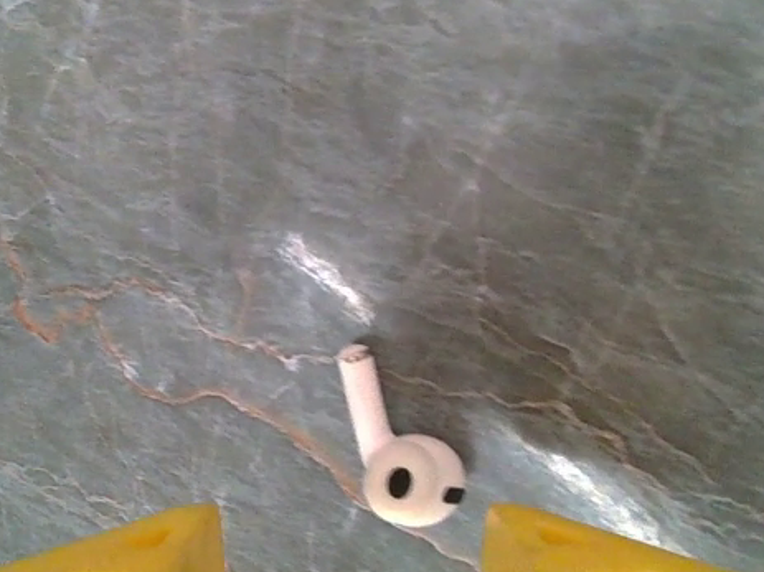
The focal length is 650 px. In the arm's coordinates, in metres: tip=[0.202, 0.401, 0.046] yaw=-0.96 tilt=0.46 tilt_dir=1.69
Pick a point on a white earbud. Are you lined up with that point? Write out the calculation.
White earbud: at (405, 470)
Going straight down, the gripper lands at: (399, 468)
Gap right in the image ≈ 0.001 m
Gap up in the image ≈ -0.001 m
Image right, in the arm's axes = (cos(yaw), sin(yaw)) = (cos(-0.96), sin(-0.96)) = (0.574, -0.819)
Image up, in the arm's axes = (-sin(yaw), cos(yaw)) = (0.819, 0.574)
Move = gap right × image right + gap up × image up = 0.001 × (0.574, -0.819) + (-0.001) × (0.819, 0.574) = (0.000, -0.001) m
New position = tip + move = (0.202, 0.401) + (0.000, -0.001) = (0.202, 0.400) m
Length of the move = √(0.000² + (-0.001)²) = 0.001 m
Lined up (within 0.02 m)? 0.001 < 0.02, so yes
